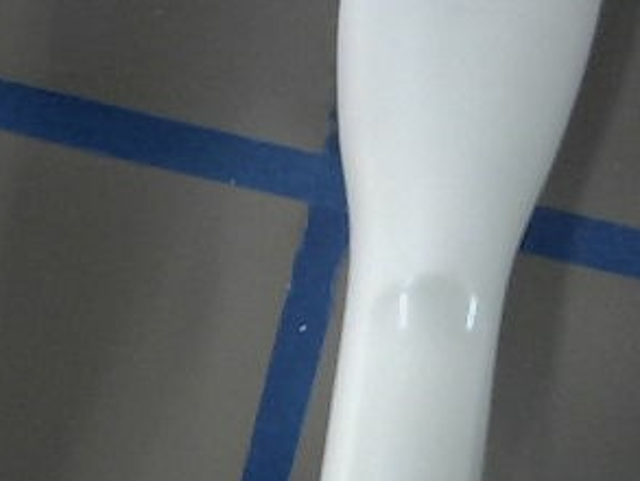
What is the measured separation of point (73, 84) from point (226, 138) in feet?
0.103

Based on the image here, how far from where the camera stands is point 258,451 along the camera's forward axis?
20.8cm

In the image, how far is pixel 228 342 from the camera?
20.5cm

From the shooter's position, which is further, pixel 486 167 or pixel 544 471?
pixel 544 471

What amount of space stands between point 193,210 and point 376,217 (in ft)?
0.191

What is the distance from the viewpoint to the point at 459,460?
0.156m

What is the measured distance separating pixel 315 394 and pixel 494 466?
0.133ft

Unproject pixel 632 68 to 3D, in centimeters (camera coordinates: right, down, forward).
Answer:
(6.1, -3.3, 19.9)

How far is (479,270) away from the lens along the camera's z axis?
15.3 centimetres

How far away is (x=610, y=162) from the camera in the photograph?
0.661 ft

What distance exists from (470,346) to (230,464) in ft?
0.246

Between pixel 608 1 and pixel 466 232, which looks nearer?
pixel 466 232

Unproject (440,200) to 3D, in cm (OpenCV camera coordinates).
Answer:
(1.8, -0.6, 15.0)

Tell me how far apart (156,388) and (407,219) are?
3.11 inches

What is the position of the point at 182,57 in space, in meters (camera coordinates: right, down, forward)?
(-0.027, -0.035, 0.197)

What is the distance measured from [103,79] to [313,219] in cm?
4.9

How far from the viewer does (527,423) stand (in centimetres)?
20.8

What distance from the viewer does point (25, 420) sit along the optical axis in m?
0.206

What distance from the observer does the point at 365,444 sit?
0.155m

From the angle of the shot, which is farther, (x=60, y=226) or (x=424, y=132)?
(x=60, y=226)

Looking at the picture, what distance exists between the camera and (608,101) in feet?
0.656
